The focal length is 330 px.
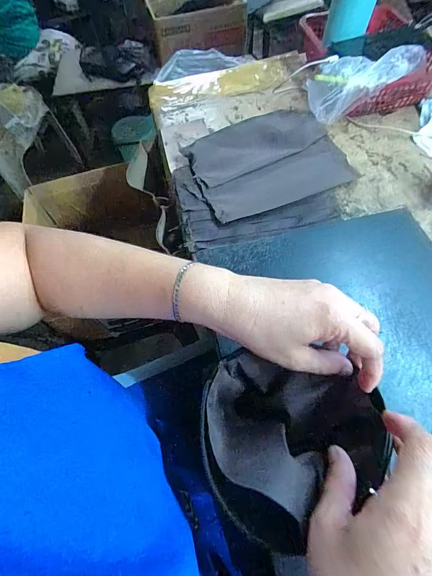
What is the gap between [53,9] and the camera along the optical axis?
80.16 inches

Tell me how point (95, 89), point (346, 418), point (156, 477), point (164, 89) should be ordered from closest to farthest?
point (156, 477), point (346, 418), point (164, 89), point (95, 89)

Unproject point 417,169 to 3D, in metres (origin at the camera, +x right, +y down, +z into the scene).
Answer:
(0.325, -0.192, 0.525)

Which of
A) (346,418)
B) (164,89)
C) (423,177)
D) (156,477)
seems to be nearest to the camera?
(156,477)

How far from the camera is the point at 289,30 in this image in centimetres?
176.9

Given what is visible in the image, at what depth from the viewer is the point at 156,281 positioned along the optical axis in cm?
27.0

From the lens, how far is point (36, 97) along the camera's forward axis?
148.6 cm

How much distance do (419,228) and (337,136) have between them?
22.9cm

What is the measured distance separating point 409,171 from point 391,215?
0.397 ft

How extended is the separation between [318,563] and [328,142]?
1.811ft

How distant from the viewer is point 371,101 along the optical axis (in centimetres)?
55.6

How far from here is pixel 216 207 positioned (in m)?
0.475

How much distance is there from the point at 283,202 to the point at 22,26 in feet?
6.436

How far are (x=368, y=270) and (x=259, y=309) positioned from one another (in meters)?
0.245

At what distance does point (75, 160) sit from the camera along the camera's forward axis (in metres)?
1.877

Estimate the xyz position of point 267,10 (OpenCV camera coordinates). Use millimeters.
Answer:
(267, -1435, 1641)

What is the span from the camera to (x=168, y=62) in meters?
0.725

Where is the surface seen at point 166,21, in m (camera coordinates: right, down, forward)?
(-0.185, -0.999, 1.186)

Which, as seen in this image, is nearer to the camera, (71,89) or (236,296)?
(236,296)

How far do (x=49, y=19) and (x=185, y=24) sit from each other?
5.111 feet

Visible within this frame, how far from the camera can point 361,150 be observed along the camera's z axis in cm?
55.5

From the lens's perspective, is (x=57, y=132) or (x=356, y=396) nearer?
(x=356, y=396)

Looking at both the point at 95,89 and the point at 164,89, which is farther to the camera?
the point at 95,89
